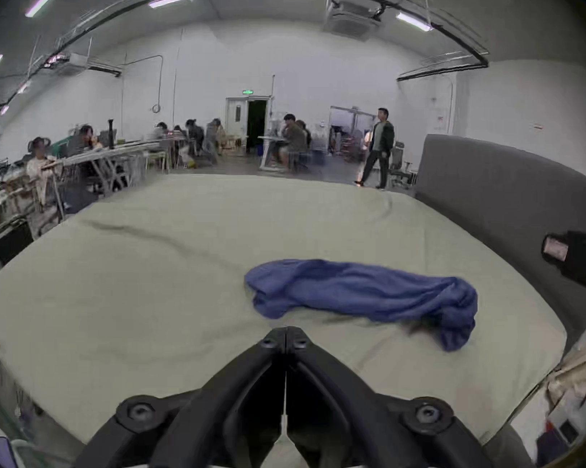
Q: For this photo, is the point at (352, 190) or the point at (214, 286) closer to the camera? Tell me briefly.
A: The point at (214, 286) sits closer.
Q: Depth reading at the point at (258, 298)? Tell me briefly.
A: Looks like 13.5 in.
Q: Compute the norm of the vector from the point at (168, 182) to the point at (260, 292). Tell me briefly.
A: They're about 43.1 in apart.
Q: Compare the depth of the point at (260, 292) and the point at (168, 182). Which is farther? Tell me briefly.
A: Probably the point at (168, 182).
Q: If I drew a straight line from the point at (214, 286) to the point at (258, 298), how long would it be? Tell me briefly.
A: Straight line: 3.9 in.
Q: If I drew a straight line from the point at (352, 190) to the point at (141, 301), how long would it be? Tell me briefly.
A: Straight line: 47.9 in.
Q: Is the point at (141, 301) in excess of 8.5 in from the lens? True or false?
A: True.
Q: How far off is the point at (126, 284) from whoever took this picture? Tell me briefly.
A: The camera is 12.8 in from the point at (126, 284).
